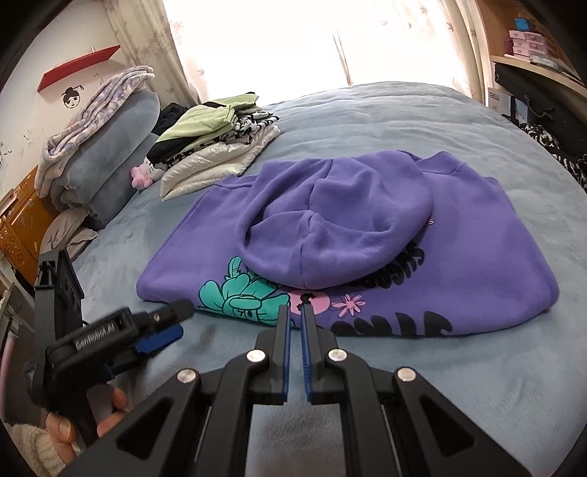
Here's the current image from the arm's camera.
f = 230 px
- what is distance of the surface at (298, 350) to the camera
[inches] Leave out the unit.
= 7
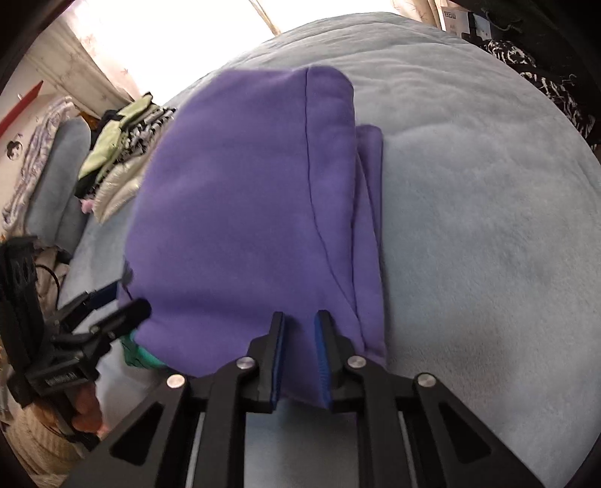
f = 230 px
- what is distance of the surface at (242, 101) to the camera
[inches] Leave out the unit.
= 6
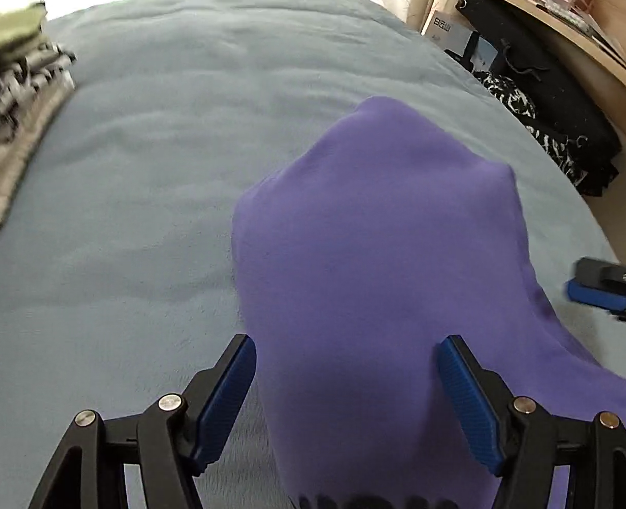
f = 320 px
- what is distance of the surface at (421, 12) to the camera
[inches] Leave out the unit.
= 34
